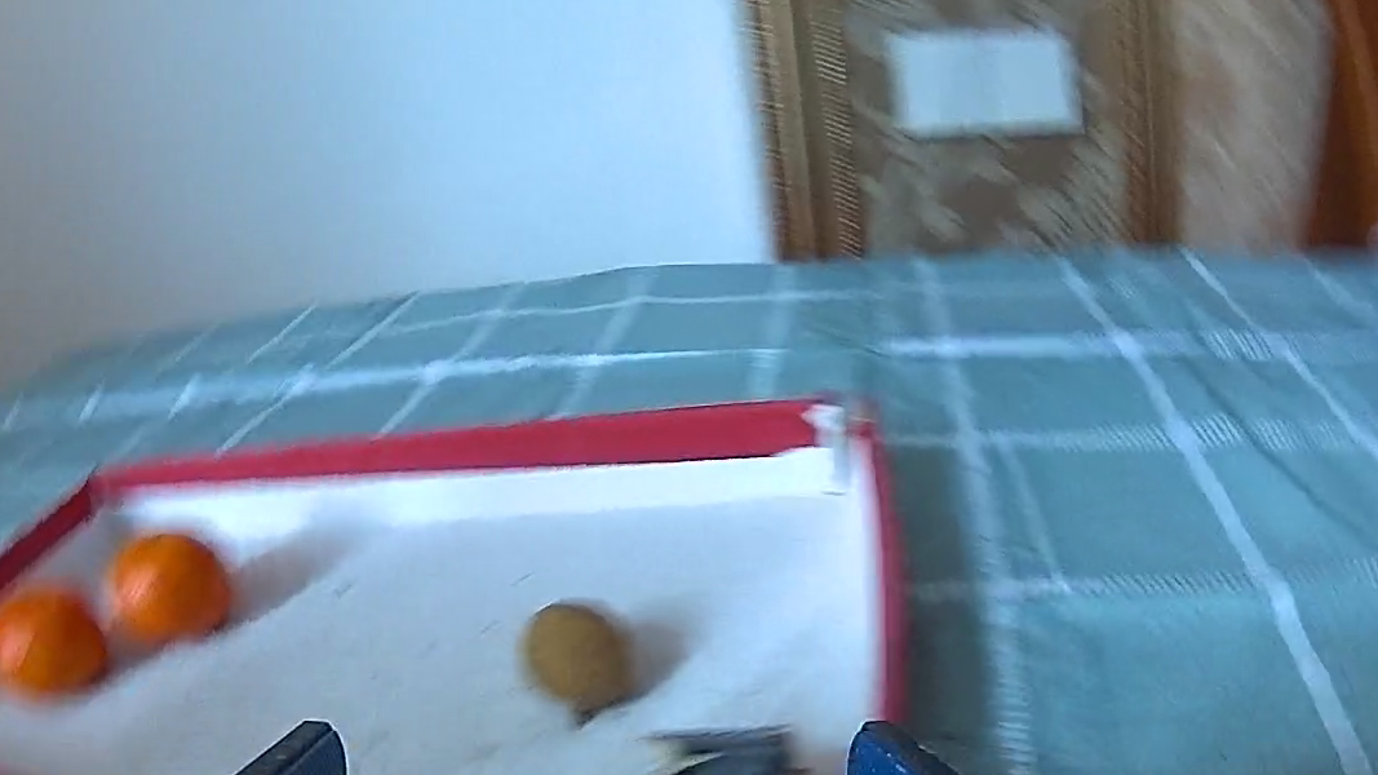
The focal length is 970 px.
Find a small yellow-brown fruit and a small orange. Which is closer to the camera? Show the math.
Small yellow-brown fruit: at (575, 651), depth ≈ 24.6 cm
Small orange: at (165, 581), depth ≈ 29.7 cm
Depths: 24.6 < 29.7
Closer: small yellow-brown fruit
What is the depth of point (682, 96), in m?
0.84
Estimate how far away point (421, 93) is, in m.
0.84
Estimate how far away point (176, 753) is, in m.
0.26
